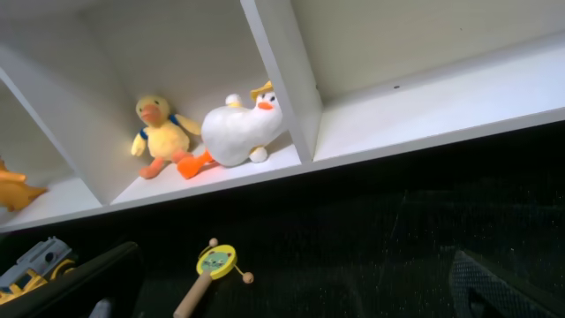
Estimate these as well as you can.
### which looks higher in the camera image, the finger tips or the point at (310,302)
The finger tips are higher in the camera image.

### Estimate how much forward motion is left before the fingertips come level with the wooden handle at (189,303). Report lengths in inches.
Still 4.8in.

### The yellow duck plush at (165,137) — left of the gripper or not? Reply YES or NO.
YES

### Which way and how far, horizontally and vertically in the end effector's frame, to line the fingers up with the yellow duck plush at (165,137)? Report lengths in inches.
It's 7.5in left and 4.3in down in the gripper's frame.

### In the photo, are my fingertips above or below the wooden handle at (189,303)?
In the photo, the fingertips are above the wooden handle at (189,303).

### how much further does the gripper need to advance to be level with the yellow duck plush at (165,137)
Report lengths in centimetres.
Roughly 34.6cm ahead of the tips.

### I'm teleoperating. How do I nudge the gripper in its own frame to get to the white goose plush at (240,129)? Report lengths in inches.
The hand-frame displacement from the fingertips to the white goose plush at (240,129) is 2.1in left, 2.2in down and 9.7in forward.

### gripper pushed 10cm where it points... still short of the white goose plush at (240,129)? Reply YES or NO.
YES

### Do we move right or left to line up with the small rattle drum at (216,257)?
Should be left.

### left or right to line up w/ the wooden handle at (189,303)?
Left.

